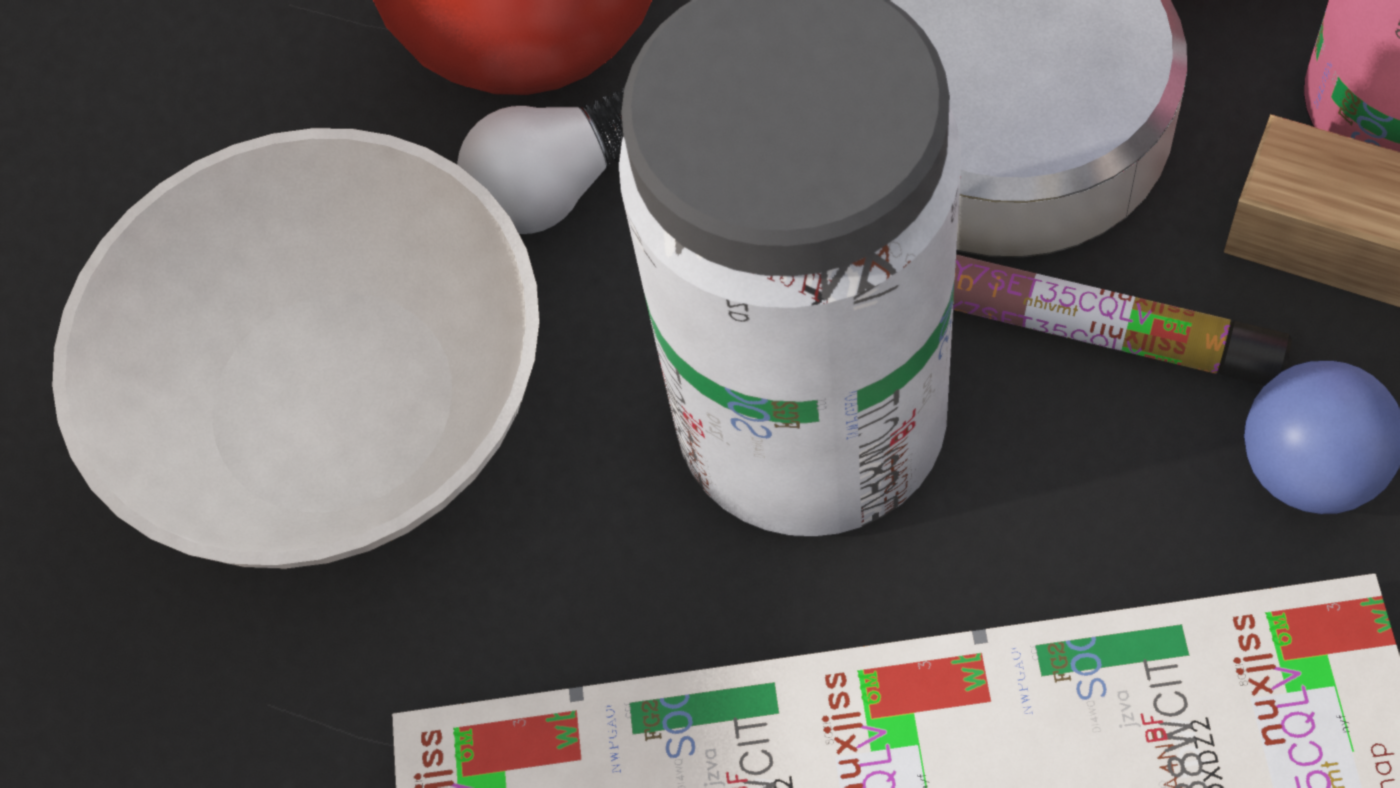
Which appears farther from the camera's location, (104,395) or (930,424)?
(104,395)

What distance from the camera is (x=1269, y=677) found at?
43.9 cm

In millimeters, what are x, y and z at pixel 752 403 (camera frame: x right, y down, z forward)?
(11, 2, 409)

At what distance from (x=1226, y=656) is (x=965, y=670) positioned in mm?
58

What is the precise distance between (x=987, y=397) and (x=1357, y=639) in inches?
4.06

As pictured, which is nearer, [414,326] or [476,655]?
[476,655]

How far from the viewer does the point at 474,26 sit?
489 millimetres

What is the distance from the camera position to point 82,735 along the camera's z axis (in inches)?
18.46

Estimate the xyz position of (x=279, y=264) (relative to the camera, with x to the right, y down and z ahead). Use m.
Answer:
(-0.107, -0.033, 0.509)

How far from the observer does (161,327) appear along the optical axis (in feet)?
1.630

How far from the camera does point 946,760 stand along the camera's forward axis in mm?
437

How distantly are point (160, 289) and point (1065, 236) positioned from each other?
22.5cm

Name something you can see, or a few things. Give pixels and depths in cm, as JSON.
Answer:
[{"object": "bulb", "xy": [542, 157], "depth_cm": 49.4}, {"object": "ball", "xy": [1324, 437], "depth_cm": 44.0}]

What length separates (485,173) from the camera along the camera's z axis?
0.495 m

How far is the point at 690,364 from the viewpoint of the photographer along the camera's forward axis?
410 mm

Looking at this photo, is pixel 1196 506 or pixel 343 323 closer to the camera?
pixel 1196 506

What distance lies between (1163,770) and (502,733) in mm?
146

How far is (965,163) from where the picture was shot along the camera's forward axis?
476 millimetres
